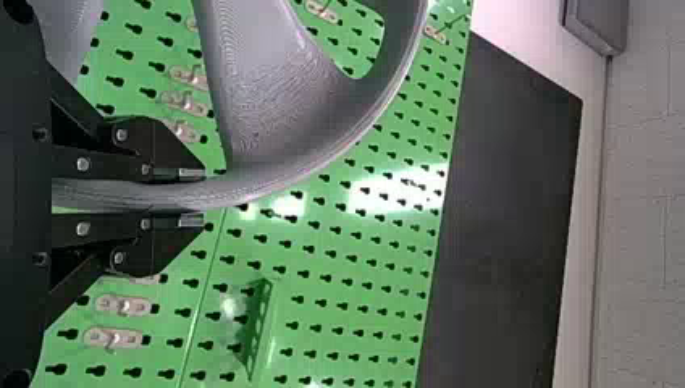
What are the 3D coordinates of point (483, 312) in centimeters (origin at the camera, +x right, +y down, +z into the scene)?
(39.5, 32.7, 98.5)

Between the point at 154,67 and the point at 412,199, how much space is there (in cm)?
58.6

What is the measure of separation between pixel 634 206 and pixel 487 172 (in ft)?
2.205

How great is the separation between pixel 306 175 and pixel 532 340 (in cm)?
116.6

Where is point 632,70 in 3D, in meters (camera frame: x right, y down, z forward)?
(1.140, -0.503, 1.365)

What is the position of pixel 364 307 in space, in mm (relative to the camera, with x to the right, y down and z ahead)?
(43, 239, 754)

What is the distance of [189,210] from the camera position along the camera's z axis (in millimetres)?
141

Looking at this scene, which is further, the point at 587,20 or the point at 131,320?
the point at 587,20

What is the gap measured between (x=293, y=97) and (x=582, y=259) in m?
1.434

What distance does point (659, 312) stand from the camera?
3.631ft

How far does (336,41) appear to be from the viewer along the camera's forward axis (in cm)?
76.4

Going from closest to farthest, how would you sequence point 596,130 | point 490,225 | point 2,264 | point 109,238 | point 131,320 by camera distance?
point 2,264
point 109,238
point 131,320
point 490,225
point 596,130

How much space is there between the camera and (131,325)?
0.551m

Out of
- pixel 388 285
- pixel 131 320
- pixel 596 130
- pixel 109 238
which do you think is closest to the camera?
pixel 109 238

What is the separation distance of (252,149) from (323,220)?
54.7 cm

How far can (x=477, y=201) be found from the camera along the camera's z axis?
999 mm

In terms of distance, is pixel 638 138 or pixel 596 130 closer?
pixel 638 138

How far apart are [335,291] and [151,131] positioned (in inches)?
24.89

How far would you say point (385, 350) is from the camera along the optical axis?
0.754m

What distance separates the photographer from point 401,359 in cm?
77.0

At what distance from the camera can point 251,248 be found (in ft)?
2.113

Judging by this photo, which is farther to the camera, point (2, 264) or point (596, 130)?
point (596, 130)

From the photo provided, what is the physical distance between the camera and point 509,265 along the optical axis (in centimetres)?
103.9
